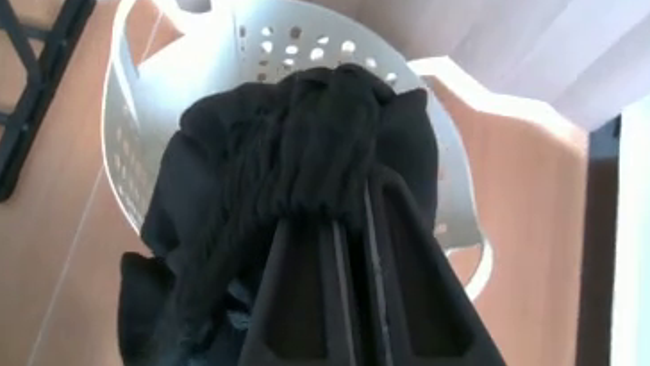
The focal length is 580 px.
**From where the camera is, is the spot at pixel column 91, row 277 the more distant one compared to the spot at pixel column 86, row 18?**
nope

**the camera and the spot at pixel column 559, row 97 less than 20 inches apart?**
nope

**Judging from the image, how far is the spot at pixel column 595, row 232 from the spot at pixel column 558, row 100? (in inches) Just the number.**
9.8

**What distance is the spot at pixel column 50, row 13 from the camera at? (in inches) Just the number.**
39.7

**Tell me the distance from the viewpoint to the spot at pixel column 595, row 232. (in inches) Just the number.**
40.7

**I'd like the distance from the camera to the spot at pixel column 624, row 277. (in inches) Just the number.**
36.6

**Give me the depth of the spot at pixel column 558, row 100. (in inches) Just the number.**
43.0

